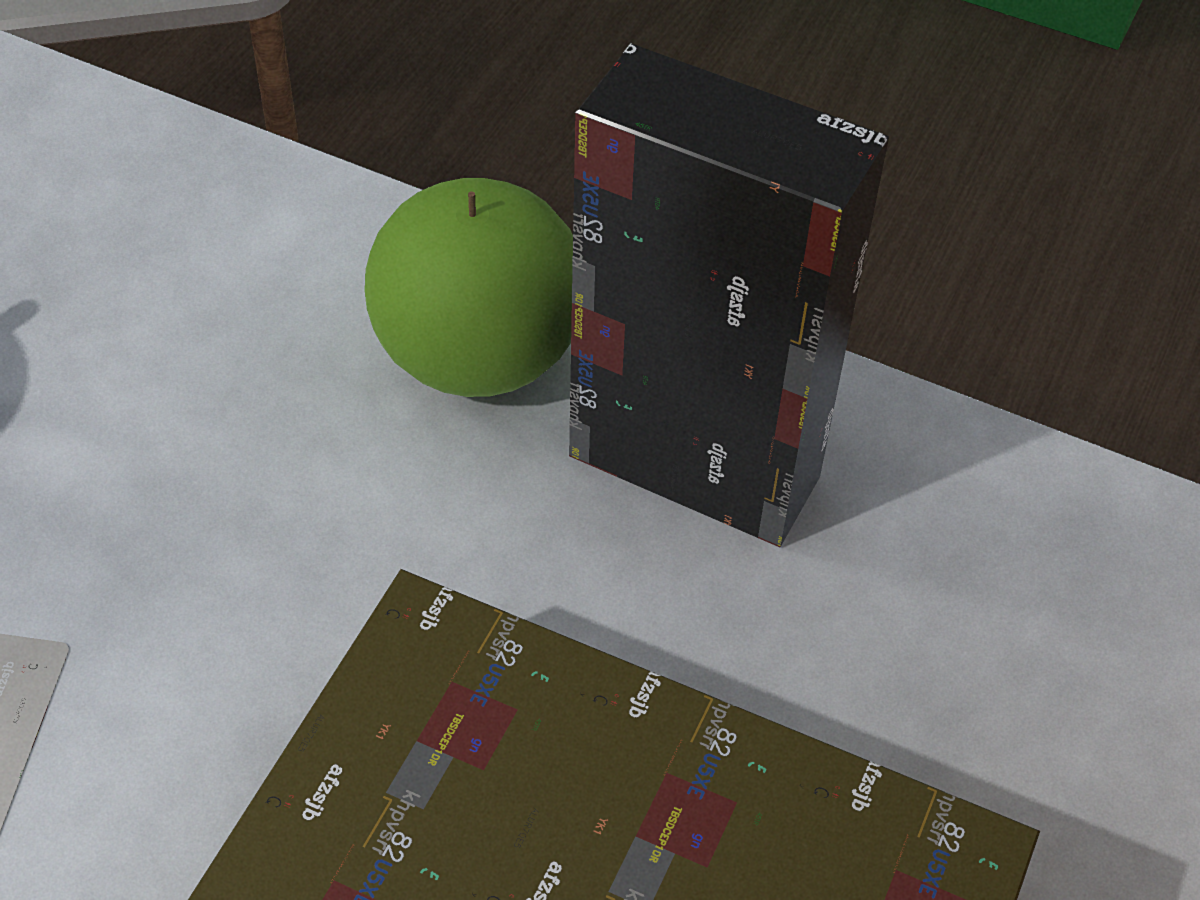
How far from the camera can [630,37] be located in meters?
2.201

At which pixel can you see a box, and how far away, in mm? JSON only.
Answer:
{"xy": [713, 286], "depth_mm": 562}

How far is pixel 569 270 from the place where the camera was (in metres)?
0.650

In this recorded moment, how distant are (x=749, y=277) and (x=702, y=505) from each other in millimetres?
124

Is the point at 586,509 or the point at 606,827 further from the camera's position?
the point at 586,509

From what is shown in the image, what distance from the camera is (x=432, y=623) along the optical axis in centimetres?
55.1

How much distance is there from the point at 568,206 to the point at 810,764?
1.542 metres

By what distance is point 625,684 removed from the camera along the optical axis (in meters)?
0.539

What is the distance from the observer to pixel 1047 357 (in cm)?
189.9

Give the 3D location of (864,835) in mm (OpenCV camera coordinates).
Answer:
(75, 110, 511)

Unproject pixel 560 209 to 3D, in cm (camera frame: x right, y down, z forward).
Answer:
(-4.4, -27.0, 201.6)

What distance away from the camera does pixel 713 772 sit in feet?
1.713

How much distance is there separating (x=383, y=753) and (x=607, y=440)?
0.557 feet

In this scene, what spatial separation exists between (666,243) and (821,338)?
57 millimetres

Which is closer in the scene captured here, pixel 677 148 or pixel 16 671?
pixel 677 148

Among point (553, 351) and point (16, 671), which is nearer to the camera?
point (16, 671)

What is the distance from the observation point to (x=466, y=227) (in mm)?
636

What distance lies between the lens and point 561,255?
0.647 m
